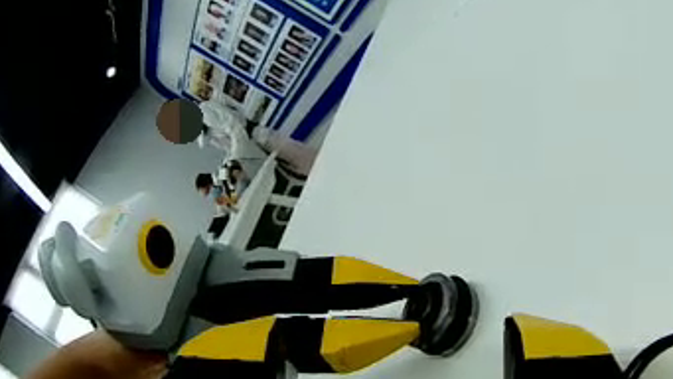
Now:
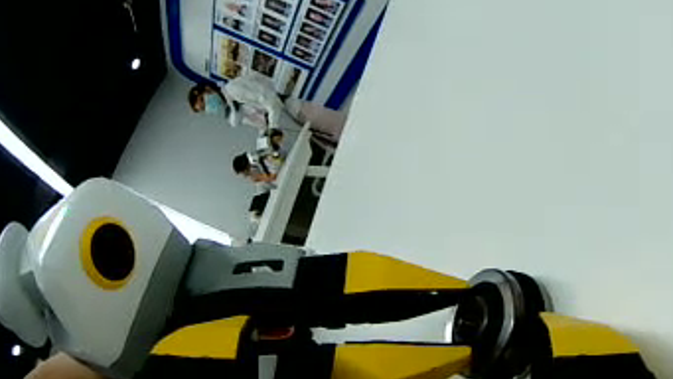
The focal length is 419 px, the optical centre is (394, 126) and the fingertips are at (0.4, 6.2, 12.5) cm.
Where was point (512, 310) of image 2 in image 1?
[448, 302]
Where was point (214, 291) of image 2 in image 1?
[230, 281]
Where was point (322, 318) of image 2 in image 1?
[315, 300]
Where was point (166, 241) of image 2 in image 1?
[193, 242]
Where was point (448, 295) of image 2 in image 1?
[405, 289]
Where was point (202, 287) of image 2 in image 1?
[219, 277]
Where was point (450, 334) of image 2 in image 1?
[403, 313]
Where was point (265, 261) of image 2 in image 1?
[270, 261]
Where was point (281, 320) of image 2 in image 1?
[283, 304]
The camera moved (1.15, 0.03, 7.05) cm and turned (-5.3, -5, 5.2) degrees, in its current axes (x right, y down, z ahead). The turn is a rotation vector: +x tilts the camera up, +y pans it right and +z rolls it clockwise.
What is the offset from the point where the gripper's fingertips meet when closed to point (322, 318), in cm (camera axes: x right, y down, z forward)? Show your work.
In image 1: (315, 300)
Lens distortion: noticeable, but triangulation still works here
Without the rotation = (315, 300) rotated by (5.3, 5, -5.2) degrees = (368, 259)
Disparity in y = 259 - 318 = -59 px
Pixels from centre = 259 - 126 = 133 px
Depth = (focal length * move down - pixels from centre * move ahead) / disparity = (419 * 0.03 - 133 * 7.05) / (-59) = (12.57 - 937.65) / (-59) = -925.08 / (-59) = 15.7 cm
Right of the camera ~ -3.0 cm
Down from the camera ~ 7.9 cm
From the fingertips = (right, down, depth) - fingertips = (-3.0, 7.9, 15.7) - (0.4, 6.2, 12.5) = (-3.4, 1.7, 3.2) cm
Is that point where the fingertips would close? no
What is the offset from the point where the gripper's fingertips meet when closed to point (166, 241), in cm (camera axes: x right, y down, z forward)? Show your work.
In image 1: (193, 242)
Lens distortion: too large to triangulate
Estimated depth ~ 15.9 cm
Right of the camera ~ -10.0 cm
Down from the camera ~ 5.1 cm
From the fingertips = (right, down, depth) - fingertips = (-10.0, 5.1, 15.9) - (0.4, 6.2, 12.5) = (-10.4, -1.1, 3.4) cm
Is that point where the fingertips would close? no
